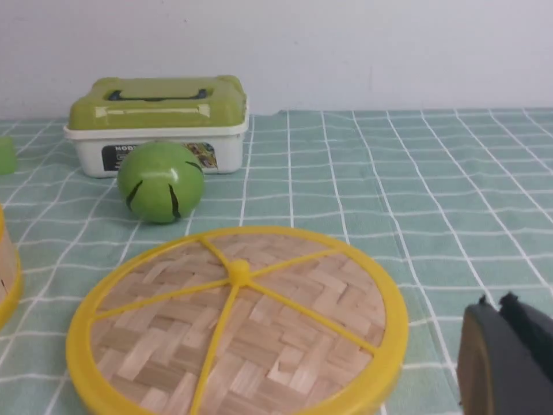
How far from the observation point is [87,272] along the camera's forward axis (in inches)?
17.14

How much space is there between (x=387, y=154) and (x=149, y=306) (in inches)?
15.18

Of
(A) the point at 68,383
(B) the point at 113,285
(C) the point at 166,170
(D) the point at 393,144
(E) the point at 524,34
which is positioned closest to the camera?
(A) the point at 68,383

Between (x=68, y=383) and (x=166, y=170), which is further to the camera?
(x=166, y=170)

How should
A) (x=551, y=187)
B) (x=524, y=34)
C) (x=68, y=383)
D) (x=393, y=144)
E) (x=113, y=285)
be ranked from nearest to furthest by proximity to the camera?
(x=68, y=383) < (x=113, y=285) < (x=551, y=187) < (x=393, y=144) < (x=524, y=34)

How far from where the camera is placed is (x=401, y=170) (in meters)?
0.592

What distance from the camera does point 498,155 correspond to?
2.027 feet

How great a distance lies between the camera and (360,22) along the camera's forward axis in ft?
2.445

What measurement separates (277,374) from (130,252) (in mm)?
218

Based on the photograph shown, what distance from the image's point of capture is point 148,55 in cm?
77.6

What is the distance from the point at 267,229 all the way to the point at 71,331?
17.7 cm

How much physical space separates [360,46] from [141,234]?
44.9 cm

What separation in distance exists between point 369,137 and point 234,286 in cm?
40.3

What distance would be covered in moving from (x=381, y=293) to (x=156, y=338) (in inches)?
6.13

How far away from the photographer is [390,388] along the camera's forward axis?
0.992 feet

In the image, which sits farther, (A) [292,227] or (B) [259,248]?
(A) [292,227]

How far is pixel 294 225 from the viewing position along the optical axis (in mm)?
493

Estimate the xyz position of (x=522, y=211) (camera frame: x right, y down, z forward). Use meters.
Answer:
(0.235, 0.004, 0.494)

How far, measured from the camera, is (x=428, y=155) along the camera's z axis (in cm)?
62.7

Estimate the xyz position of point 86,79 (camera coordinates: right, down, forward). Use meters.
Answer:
(-0.283, -0.190, 0.794)

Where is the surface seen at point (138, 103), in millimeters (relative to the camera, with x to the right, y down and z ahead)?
(-150, -113, 577)

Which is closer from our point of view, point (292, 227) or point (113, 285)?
point (113, 285)

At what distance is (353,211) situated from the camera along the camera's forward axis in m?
0.508
